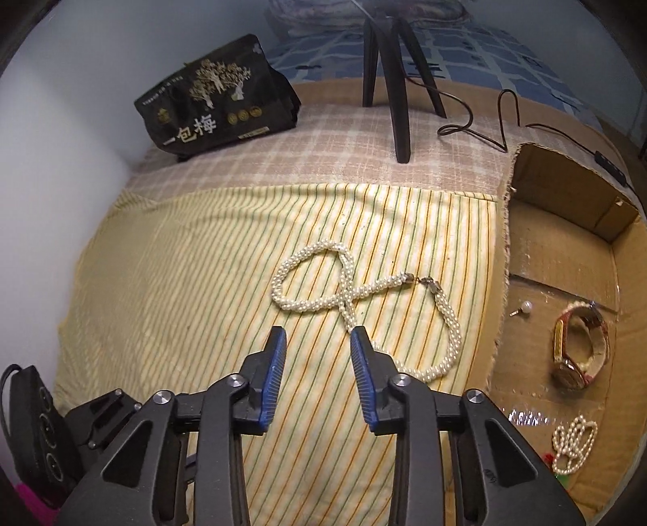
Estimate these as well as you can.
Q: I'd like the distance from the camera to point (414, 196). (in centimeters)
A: about 19.8 cm
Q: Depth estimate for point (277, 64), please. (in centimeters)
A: about 52.1 cm
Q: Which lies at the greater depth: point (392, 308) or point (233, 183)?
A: point (233, 183)
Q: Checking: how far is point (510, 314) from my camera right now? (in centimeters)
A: about 13.4 cm
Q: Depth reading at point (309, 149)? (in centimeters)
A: about 26.8 cm
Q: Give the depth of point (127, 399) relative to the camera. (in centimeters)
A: about 14.3 cm
